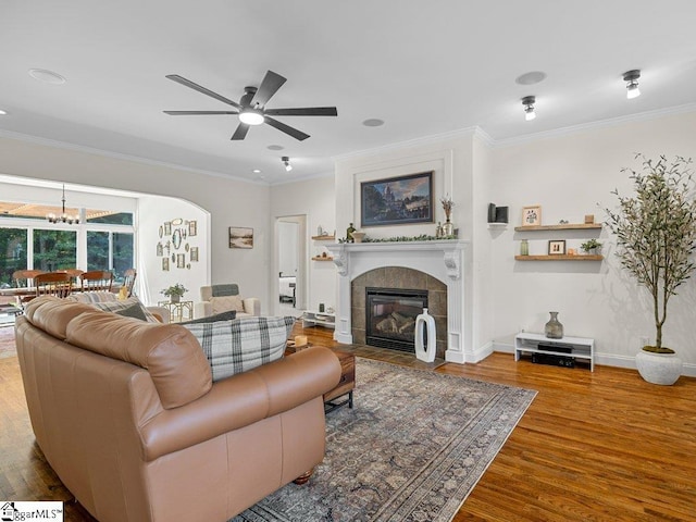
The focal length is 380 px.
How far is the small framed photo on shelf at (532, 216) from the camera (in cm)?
490.2
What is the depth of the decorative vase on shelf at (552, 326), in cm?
461.3
